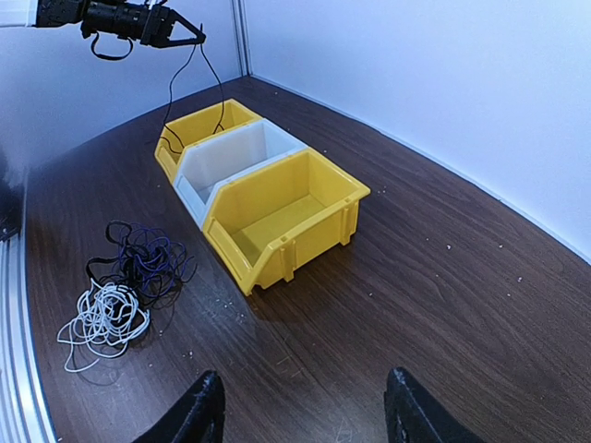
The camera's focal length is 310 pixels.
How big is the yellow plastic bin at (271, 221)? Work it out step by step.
True span ≈ 18.2 cm
Opposite edges: (220, 256), (348, 174)
Apparent span = √((348 - 220)² + (256 - 174)²) = 152 px
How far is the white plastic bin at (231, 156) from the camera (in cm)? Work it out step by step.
True span ≈ 18.5 cm
Opposite edges: (181, 200), (275, 125)
Apparent span = √((275 - 181)² + (200 - 125)²) = 120 px
Depth = focal length · true span / apparent span = 310 · 18.5 / 120 = 47.8 cm
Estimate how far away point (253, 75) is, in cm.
93.8
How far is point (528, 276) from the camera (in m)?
0.347
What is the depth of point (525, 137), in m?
0.392
